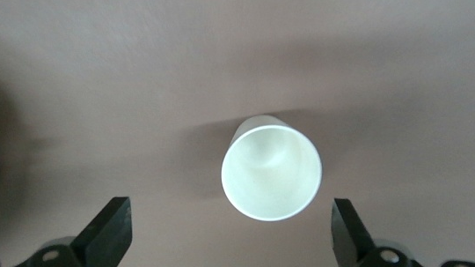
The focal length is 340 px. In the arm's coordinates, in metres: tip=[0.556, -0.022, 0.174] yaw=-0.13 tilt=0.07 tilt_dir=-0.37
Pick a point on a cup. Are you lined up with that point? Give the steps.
Cup: at (272, 166)
Going straight down, the gripper lands at: (230, 132)
Gap right in the image ≈ 0.040 m
Gap up in the image ≈ -0.034 m
Image right, in the arm's axes = (cos(yaw), sin(yaw)) = (cos(-0.13), sin(-0.13)) = (0.992, -0.130)
Image up, in the arm's axes = (-sin(yaw), cos(yaw)) = (0.130, 0.992)
Move = gap right * image right + gap up * image up = 0.040 * (0.992, -0.130) + (-0.034) * (0.130, 0.992) = (0.035, -0.039) m
Target = tip + move = (0.556, -0.022) + (0.035, -0.039) = (0.591, -0.061) m
Length of the move = sqrt(0.035^2 + (-0.039)^2) = 0.052 m
Lined up (within 0.02 m)? 0.052 >= 0.02, so no
